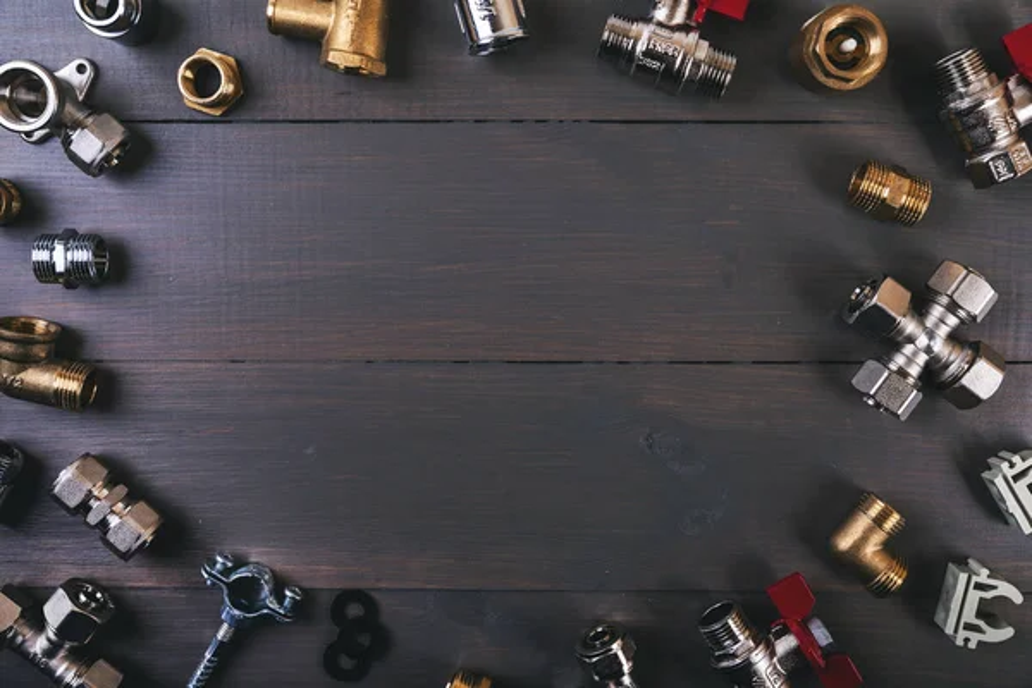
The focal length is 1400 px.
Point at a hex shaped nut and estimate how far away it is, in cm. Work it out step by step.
Location: (964, 289)
Edges: (936, 270), (991, 308)
Span in the image = √((991 − 936)² + (308 − 270)²) = 67 px
Actual span ≈ 2.9 cm
Distance from the camera = focal length × actual span ÷ span in the image = 1400 × 2.9 ÷ 67 = 60.6 cm
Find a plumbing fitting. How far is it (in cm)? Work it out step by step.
Location: (926, 341)
Edges: (857, 372), (988, 313)
Span in the image = √((988 − 857)² + (372 − 313)²) = 144 px
Actual span ≈ 6.2 cm
Distance from the camera = focal length × actual span ÷ span in the image = 1400 × 6.2 ÷ 144 = 60.3 cm
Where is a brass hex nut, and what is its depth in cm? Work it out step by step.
Location: (214, 90)
Edges: (186, 59), (234, 104)
Span in the image = √((234 − 186)² + (104 − 59)²) = 66 px
Actual span ≈ 2.9 cm
Distance from the camera = focal length × actual span ÷ span in the image = 1400 × 2.9 ÷ 66 = 61.5 cm
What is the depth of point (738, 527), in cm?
62.8
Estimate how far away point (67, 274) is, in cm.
61.0
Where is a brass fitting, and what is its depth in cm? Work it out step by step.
Location: (871, 546)
Edges: (860, 499), (884, 595)
Span in the image = √((884 − 860)² + (595 − 499)²) = 99 px
Actual span ≈ 4.3 cm
Distance from the camera = focal length × actual span ÷ span in the image = 1400 × 4.3 ÷ 99 = 60.8 cm
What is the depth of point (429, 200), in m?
0.624
